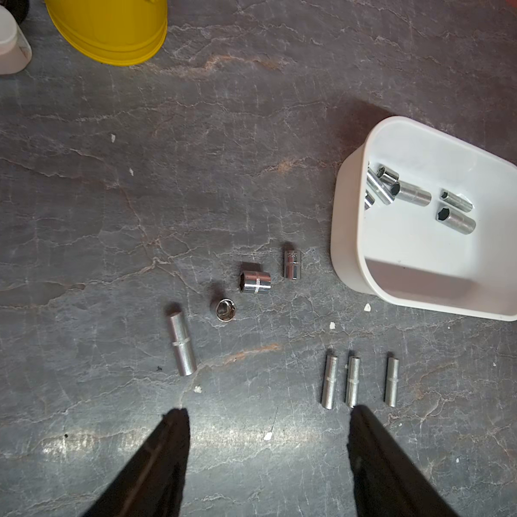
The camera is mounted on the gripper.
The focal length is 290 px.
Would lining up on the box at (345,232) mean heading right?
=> Yes.
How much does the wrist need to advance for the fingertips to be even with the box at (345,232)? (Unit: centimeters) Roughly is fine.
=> Approximately 19 cm.
